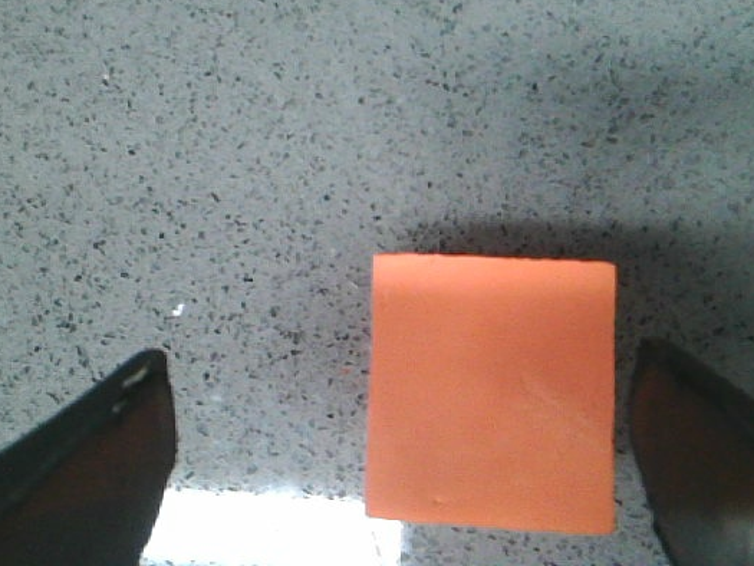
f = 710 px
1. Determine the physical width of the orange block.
Looks like 2.3in.
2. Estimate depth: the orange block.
Depth: 6.6in.
